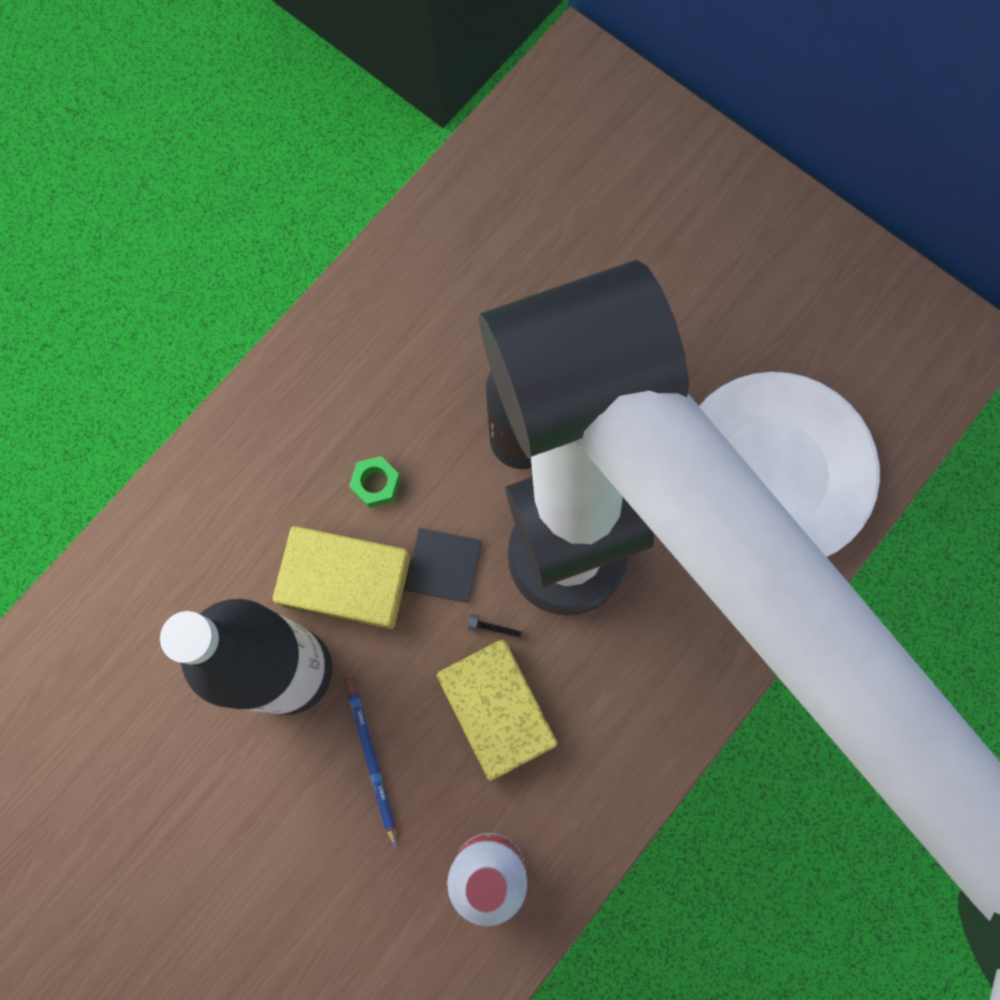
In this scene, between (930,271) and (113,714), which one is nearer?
(113,714)

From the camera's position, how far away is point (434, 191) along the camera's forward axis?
102.6cm

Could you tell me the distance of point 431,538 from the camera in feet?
3.101

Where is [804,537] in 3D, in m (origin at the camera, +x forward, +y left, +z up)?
(0.550, -0.157, -0.019)

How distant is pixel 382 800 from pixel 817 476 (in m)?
0.474

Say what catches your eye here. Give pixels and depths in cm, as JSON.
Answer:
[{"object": "tile", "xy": [443, 565], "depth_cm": 94.0}, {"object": "sponge", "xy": [496, 709], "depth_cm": 88.2}]

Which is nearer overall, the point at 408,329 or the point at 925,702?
the point at 925,702

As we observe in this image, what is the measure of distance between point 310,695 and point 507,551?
0.212 meters

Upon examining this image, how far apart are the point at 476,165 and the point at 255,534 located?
0.413m

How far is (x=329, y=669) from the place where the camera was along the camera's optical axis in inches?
35.86

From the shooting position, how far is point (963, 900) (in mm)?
606

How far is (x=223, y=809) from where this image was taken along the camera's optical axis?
901 mm

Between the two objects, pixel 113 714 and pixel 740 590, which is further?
pixel 113 714

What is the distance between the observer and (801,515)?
948mm

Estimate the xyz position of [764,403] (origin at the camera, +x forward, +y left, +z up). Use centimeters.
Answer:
(96.5, -23.9, 8.7)

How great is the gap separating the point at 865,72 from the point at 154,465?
27.59 inches

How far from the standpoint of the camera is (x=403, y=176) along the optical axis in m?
1.801

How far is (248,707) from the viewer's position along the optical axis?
29.63 inches
